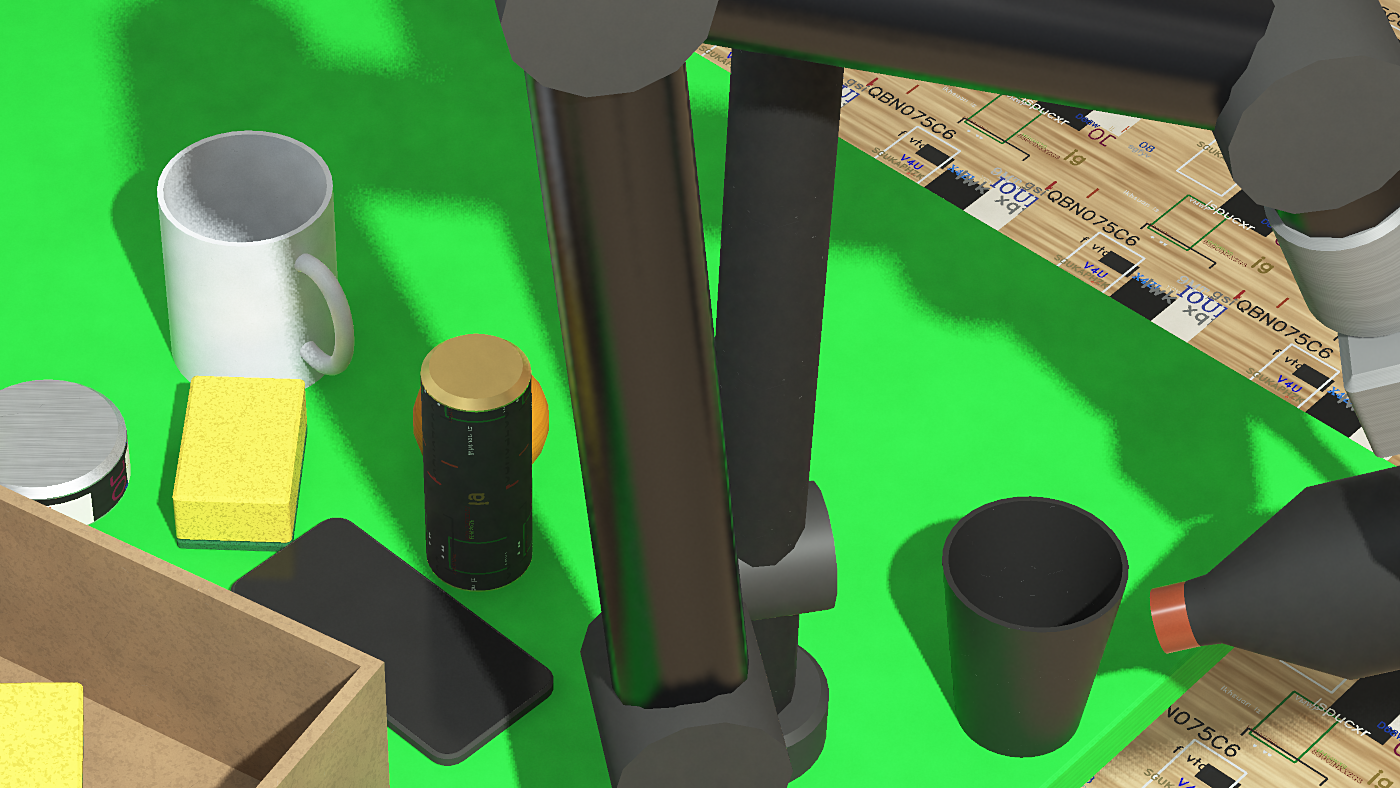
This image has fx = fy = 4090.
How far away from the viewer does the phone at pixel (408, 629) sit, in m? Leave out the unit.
2.00
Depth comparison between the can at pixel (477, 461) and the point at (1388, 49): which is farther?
can at pixel (477, 461)
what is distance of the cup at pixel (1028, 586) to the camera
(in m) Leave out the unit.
1.97
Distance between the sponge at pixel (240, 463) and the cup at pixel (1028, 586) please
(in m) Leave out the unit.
0.40
